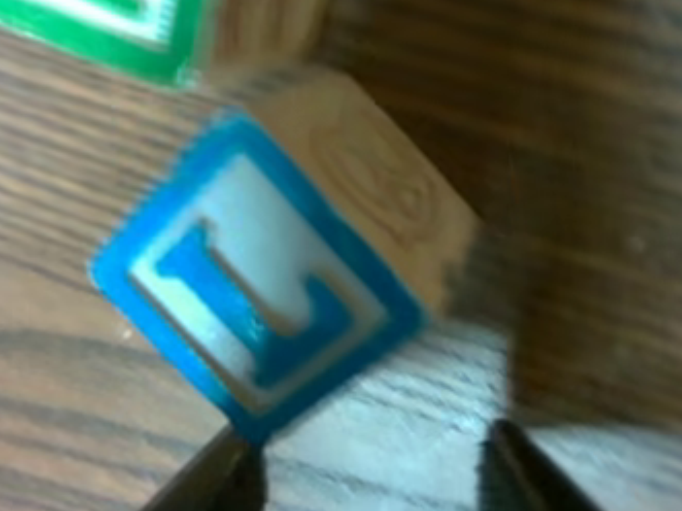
[INFO] Euclidean distance the surface at (x=652, y=192) to the surface at (x=507, y=254): 2.1 centimeters.
[INFO] nearer the camera, the surface at (x=97, y=386) or the surface at (x=652, y=192): The surface at (x=652, y=192).
[INFO] measured distance the surface at (x=464, y=42) to the surface at (x=567, y=279): 3.5 centimeters.
[INFO] depth of the surface at (x=464, y=42): 8.4 centimeters.
[INFO] the surface at (x=674, y=454) depth from viewpoint: 9.7 centimeters.
[INFO] camera range to the surface at (x=567, y=279): 9.2 centimeters.
